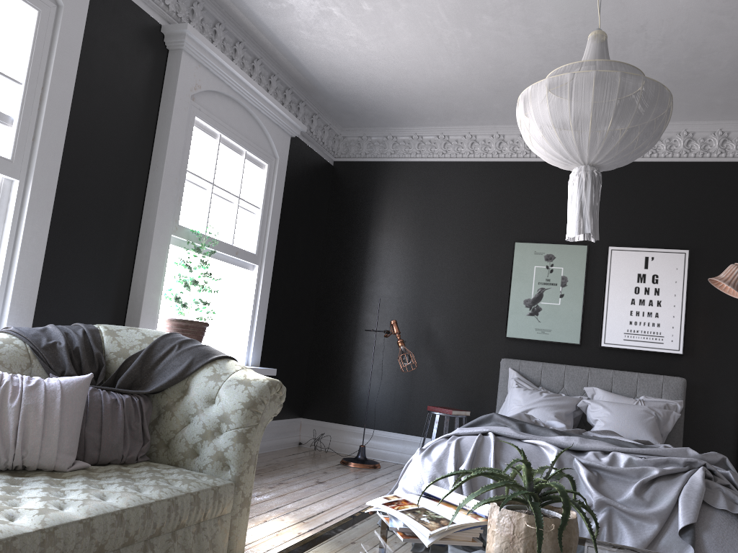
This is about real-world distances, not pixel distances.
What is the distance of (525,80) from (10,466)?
5.27m

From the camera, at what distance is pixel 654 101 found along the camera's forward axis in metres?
3.07

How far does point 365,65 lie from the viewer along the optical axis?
6.16 meters

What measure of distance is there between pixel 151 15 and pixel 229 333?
2.97m

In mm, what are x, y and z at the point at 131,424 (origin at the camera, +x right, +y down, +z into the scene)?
(-1221, 696, 3286)

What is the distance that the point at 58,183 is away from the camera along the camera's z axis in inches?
162

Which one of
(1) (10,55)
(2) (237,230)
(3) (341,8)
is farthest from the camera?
(2) (237,230)

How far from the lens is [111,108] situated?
448cm

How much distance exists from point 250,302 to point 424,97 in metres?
2.81

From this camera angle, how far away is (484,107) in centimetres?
680

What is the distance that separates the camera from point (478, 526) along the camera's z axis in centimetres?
194

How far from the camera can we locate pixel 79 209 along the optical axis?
428 cm

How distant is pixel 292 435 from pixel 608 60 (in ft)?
18.2

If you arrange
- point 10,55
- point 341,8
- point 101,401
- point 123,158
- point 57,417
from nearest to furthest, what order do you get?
point 57,417
point 101,401
point 10,55
point 123,158
point 341,8

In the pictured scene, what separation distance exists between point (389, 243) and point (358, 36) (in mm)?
2628

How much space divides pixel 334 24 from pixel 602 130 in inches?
123

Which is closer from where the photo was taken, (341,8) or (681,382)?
(341,8)

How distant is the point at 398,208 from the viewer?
763 cm

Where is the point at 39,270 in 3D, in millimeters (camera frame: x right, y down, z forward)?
(-1988, -114, 3852)

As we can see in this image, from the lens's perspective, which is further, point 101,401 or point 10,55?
point 10,55

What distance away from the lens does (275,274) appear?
6848mm

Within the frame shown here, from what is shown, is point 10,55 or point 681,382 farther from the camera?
point 681,382

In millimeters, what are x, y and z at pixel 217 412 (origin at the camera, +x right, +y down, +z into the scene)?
(-804, 652, 3386)
